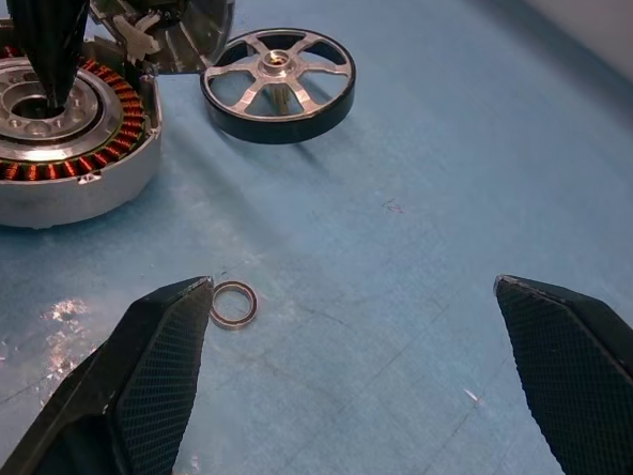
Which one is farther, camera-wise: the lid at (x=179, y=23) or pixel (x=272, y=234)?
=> Pixel (x=272, y=234).
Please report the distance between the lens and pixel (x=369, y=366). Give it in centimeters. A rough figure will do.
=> 18 centimeters.
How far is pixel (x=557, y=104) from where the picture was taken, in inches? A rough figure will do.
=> 15 inches.
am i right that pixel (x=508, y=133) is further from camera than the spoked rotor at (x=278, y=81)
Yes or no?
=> Yes.
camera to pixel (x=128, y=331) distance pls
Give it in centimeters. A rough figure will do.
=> 7 centimeters.
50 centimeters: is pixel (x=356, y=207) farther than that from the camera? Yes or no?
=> No.
